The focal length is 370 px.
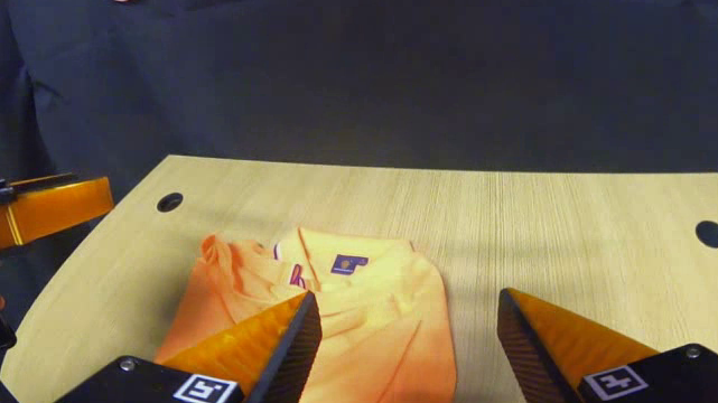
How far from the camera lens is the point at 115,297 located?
0.387 meters

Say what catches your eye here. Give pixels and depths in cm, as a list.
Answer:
- small dark neck label [347, 262]: 40.2 cm

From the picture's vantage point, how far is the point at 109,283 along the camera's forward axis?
406 mm

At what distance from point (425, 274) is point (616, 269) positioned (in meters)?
0.209

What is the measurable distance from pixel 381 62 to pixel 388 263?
0.830 feet

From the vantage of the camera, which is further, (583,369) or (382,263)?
(382,263)

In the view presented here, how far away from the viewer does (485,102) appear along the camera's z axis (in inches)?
15.11

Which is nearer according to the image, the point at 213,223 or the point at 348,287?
the point at 348,287

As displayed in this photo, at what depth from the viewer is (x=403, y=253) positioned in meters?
0.385

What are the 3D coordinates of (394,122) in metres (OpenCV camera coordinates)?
(0.046, -0.115, 0.452)

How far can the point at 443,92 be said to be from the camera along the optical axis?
39.0 cm

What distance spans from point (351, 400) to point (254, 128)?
1.481 ft

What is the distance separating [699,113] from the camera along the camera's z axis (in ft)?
0.921

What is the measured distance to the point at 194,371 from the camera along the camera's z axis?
0.091 metres

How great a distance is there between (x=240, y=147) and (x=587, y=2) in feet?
1.847

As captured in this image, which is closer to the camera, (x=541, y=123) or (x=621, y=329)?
(x=621, y=329)

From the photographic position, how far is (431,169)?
50.7cm

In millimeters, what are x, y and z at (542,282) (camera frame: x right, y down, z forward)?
(183, 101, 325)
